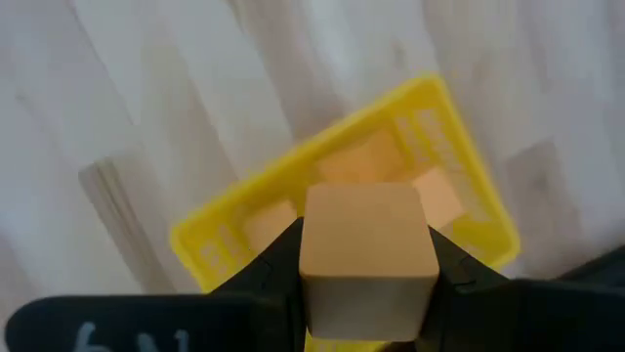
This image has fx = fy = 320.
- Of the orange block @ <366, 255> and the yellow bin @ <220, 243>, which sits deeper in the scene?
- The yellow bin
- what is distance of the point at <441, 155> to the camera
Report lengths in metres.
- Roughly 0.179 metres
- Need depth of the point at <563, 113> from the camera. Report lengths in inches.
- Roughly 9.1 inches
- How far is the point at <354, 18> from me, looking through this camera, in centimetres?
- Roughly 20.3 centimetres
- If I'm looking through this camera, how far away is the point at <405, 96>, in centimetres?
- Roughly 15.9 centimetres
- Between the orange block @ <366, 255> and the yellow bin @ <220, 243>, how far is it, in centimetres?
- Roughly 10.9 centimetres
